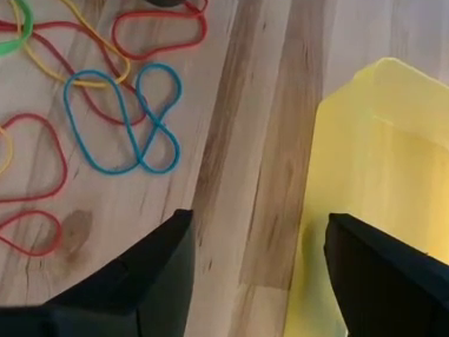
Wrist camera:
### Find the left/right offset of the bin seen at (410,204) relative to the tips of the gripper. No need to be exact. Use a full sentence.
In the left-right direction, the bin seen at (410,204) is displaced from the claw by 0.15 m right.

### Robot self-check: advance 0.46 m in gripper direction; still short of the bin seen at (410,204)? Write 1 for yes and 0 for no.
0

